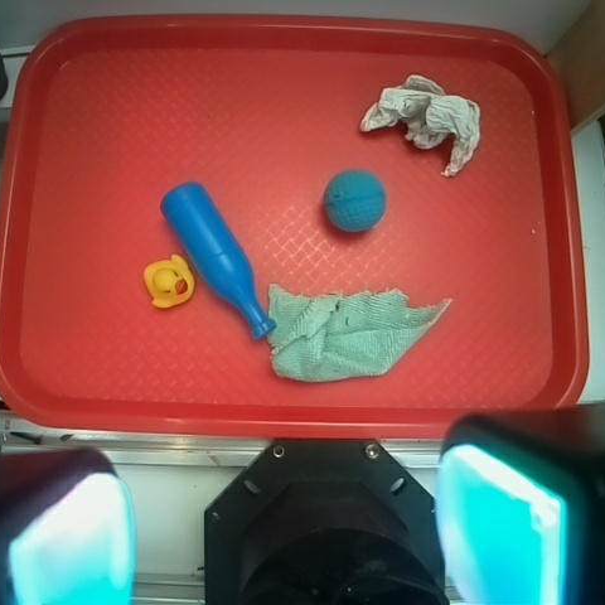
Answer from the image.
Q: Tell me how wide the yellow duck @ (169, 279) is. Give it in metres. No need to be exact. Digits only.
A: 0.03
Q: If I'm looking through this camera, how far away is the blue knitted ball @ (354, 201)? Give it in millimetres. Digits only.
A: 269
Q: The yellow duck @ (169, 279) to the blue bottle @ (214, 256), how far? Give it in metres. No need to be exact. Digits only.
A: 0.04
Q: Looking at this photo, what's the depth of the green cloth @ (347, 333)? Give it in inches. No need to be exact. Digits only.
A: 11
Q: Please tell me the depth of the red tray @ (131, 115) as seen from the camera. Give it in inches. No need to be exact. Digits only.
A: 12
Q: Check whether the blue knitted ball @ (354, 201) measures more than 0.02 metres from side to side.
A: yep
